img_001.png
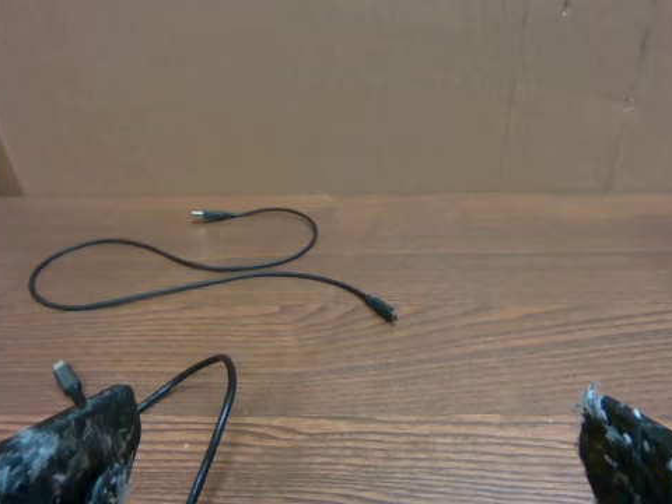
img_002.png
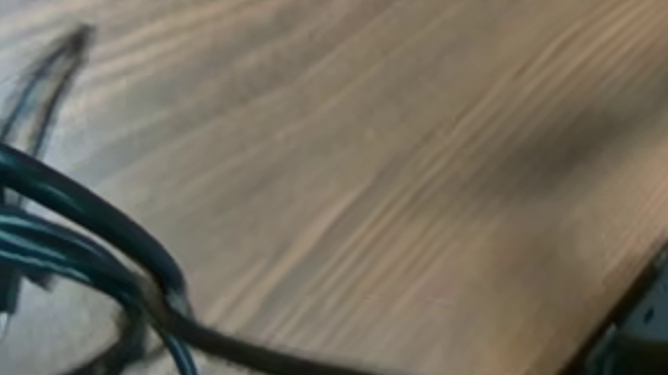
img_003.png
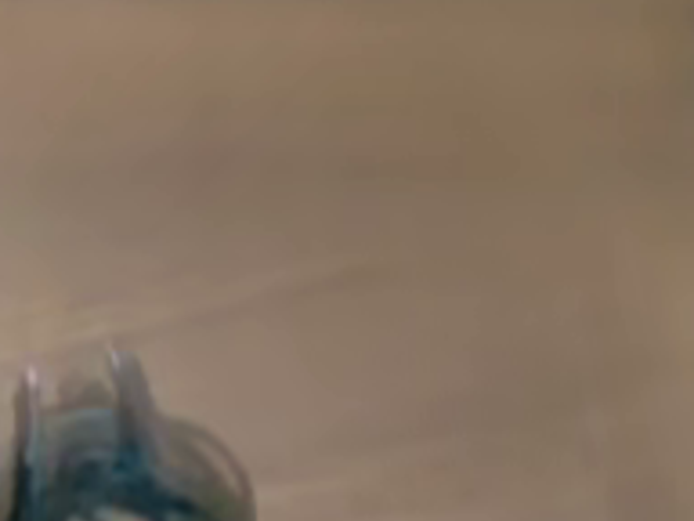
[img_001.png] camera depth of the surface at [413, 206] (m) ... 0.575
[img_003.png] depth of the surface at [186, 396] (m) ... 0.572
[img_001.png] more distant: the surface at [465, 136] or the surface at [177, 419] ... surface at [465, 136]
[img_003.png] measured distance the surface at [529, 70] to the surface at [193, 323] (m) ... 0.443
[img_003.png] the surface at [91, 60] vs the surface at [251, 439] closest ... surface at [251, 439]
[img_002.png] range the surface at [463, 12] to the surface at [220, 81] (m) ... 0.190
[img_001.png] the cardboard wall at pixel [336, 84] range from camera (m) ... 0.553
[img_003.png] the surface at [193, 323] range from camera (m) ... 0.609
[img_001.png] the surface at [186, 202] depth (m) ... 0.628
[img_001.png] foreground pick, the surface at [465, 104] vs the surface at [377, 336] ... surface at [377, 336]
